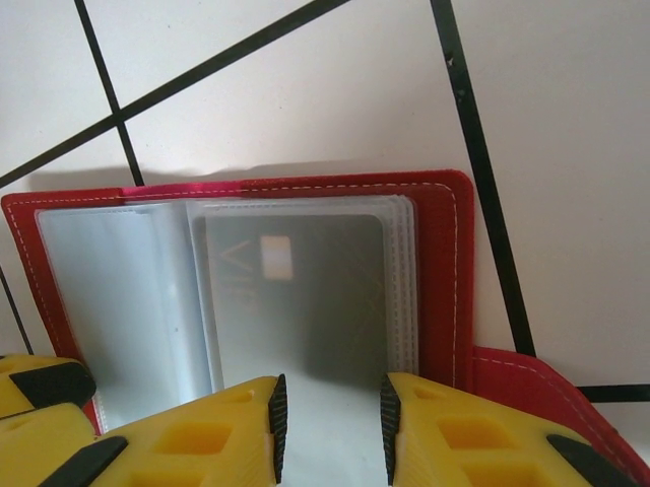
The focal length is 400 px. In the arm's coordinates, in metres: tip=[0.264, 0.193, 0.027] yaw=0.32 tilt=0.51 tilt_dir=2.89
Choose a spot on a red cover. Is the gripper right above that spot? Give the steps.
Red cover: at (518, 380)
Where the gripper would land: (348, 377)
Error right in the image ≈ 0.039 m
Error up in the image ≈ 0.003 m
Image right, in the arm's axes = (cos(yaw), sin(yaw)) = (cos(0.32), sin(0.32)) = (0.949, 0.315)
Image up, in the arm's axes = (-sin(yaw), cos(yaw)) = (-0.315, 0.949)
Move = error right × image right + error up × image up = 0.039 × (0.949, 0.315) + 0.003 × (-0.315, 0.949) = (0.036, 0.015) m
Target = tip + move = (0.264, 0.193) + (0.036, 0.015) = (0.300, 0.208) m
Length of the move = √(0.036² + 0.015²) = 0.039 m
Lined up (within 0.02 m)? 0.039 ≥ 0.02, so no
